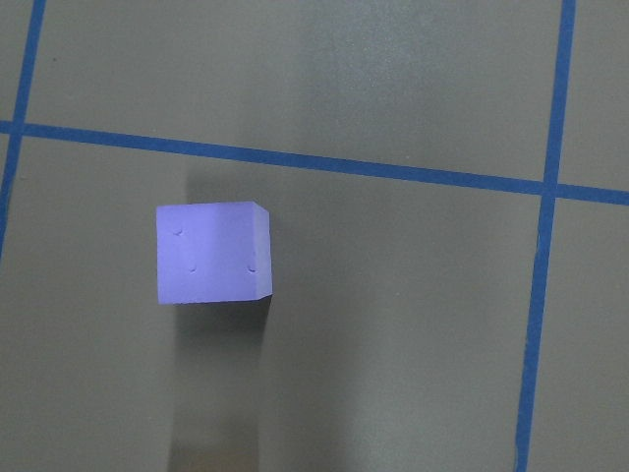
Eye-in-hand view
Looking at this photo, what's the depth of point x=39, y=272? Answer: roughly 0.343 m
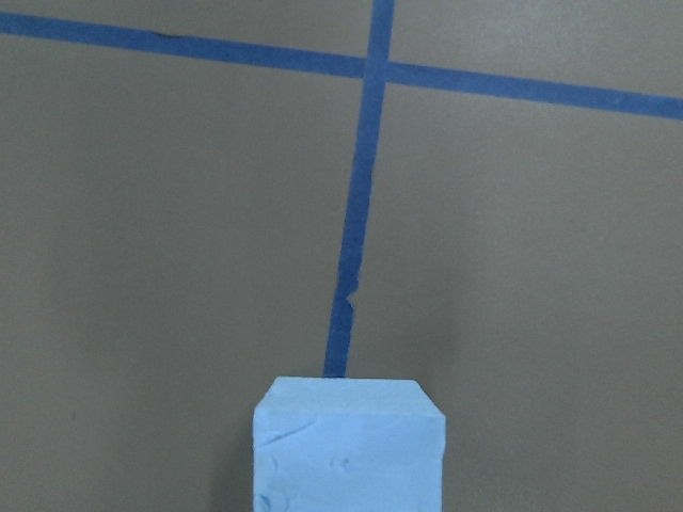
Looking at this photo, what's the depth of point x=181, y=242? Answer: roughly 0.215 m
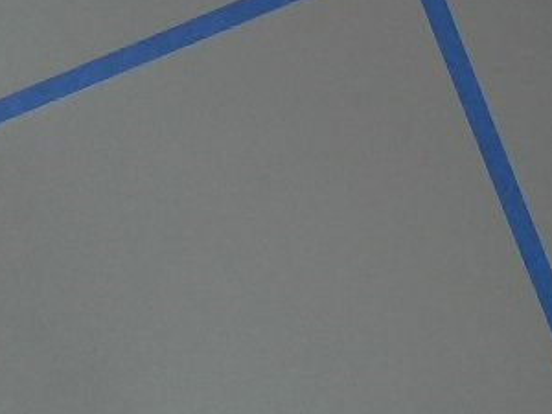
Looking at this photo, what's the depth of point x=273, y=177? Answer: roughly 0.378 m
